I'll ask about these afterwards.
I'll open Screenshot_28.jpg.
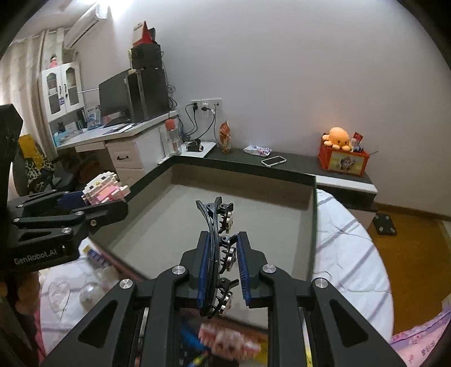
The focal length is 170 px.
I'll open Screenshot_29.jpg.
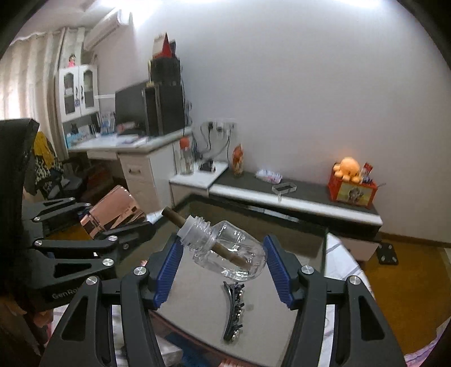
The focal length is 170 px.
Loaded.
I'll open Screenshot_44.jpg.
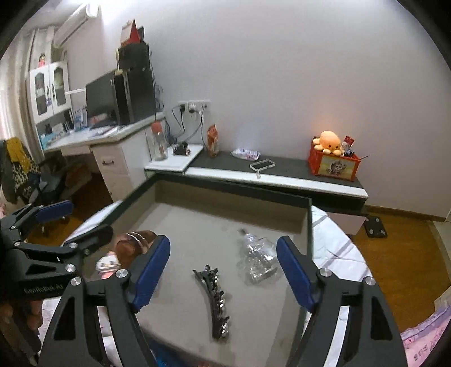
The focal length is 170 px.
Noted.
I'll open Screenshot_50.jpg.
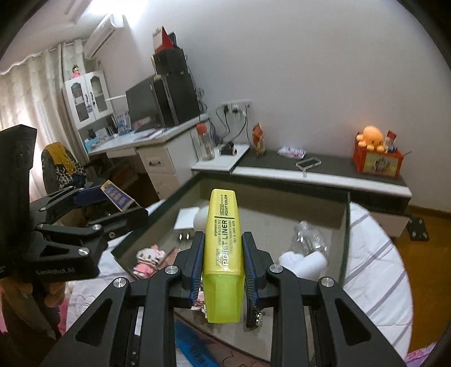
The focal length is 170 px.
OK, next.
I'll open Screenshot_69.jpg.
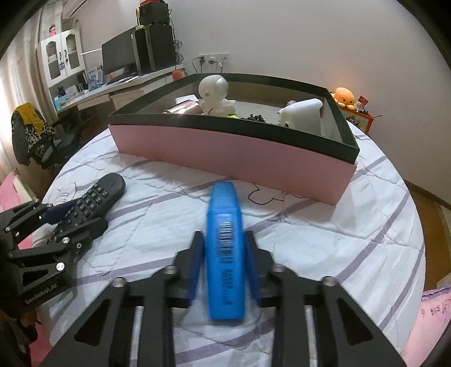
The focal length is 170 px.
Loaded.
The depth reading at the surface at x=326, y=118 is 211 mm.
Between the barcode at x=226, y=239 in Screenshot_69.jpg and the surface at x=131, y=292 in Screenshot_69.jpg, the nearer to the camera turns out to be the surface at x=131, y=292 in Screenshot_69.jpg.
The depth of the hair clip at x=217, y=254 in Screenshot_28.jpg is 98 mm.
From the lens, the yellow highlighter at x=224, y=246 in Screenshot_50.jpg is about 104 mm away.
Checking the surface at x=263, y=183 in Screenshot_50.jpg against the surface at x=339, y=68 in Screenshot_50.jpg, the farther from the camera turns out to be the surface at x=339, y=68 in Screenshot_50.jpg.
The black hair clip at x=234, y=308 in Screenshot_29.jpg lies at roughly 189 mm from the camera.
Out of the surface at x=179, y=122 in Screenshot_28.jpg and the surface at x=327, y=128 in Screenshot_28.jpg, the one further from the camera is the surface at x=179, y=122 in Screenshot_28.jpg.
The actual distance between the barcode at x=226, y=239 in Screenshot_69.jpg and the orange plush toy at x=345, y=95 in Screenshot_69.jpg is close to 1143 mm.
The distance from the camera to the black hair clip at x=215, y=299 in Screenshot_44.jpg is 166 mm.
